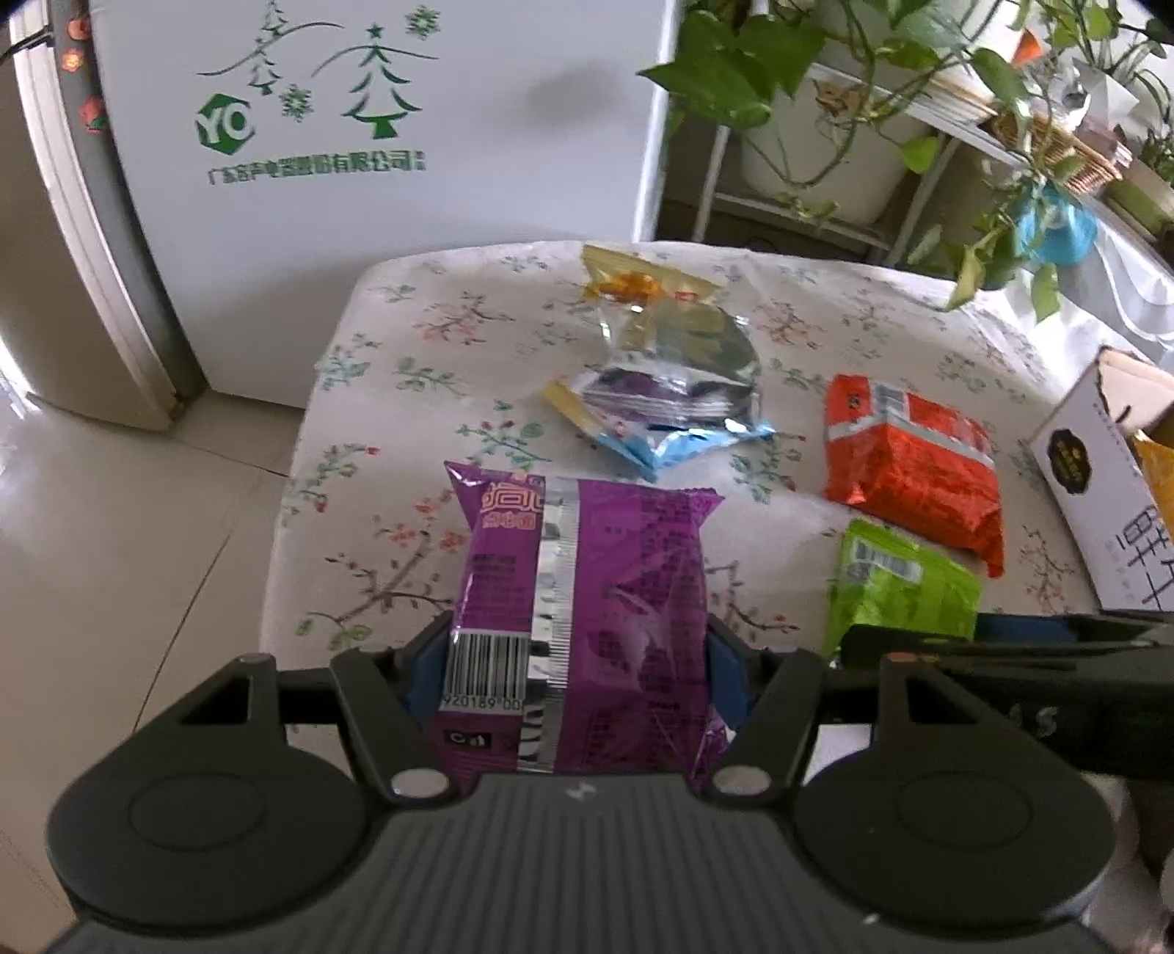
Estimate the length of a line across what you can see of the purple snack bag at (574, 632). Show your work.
Real span: about 6.0 cm
Edge pixels: (453, 624), (704, 642)
Apparent span = sqrt((704 - 453)^2 + (642 - 624)^2) = 252 px
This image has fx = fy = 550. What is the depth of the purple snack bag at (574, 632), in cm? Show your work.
Distance = focal length * real span / apparent span = 550 * 6.0 / 252 = 13.1 cm
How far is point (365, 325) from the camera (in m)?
0.286
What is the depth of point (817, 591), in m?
0.199
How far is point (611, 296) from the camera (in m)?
0.260
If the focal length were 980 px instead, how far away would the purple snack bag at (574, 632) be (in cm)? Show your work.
Distance = focal length * real span / apparent span = 980 * 6.0 / 252 = 23.3 cm
